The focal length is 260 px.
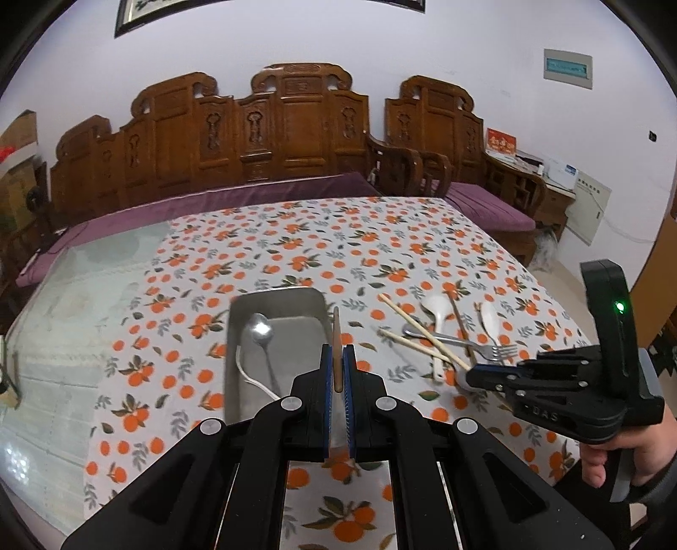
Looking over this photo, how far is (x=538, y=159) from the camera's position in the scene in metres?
1.347

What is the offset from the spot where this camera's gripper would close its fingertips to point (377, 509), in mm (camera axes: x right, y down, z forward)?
(38, 178, 50)

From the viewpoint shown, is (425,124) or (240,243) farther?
(425,124)

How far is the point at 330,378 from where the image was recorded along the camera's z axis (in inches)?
3.82

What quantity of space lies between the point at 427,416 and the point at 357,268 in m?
0.288

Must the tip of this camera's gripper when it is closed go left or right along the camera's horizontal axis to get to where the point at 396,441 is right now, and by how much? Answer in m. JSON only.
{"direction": "right", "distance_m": 0.017}

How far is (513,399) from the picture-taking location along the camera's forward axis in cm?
14.1

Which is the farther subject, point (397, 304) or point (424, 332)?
point (397, 304)

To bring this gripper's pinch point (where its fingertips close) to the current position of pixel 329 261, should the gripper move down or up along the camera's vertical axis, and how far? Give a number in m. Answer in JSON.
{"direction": "up", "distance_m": 0.085}

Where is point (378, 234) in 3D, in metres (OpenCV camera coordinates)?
(0.091, -0.122, 0.577)

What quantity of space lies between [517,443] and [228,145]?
1491 millimetres

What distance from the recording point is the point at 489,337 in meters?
0.351

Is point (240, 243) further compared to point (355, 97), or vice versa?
point (355, 97)

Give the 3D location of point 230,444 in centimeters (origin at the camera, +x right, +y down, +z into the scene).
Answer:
(-3.4, 4.9, 6.6)

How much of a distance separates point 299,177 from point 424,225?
859 mm

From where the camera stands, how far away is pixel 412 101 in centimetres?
116.9

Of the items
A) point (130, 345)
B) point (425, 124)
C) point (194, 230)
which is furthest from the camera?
point (425, 124)

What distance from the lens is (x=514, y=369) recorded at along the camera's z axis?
176 millimetres

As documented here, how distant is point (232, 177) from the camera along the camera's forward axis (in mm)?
1172

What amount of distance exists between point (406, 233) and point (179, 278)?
1.646 ft

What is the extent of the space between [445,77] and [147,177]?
183.3 cm

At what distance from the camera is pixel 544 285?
4.307 feet

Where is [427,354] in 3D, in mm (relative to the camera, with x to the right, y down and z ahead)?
(121, 90, 330)

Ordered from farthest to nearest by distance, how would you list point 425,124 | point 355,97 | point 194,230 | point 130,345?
point 425,124
point 355,97
point 194,230
point 130,345

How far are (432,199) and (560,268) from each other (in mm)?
1444

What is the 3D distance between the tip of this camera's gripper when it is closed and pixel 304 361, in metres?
0.197

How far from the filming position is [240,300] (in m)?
0.325
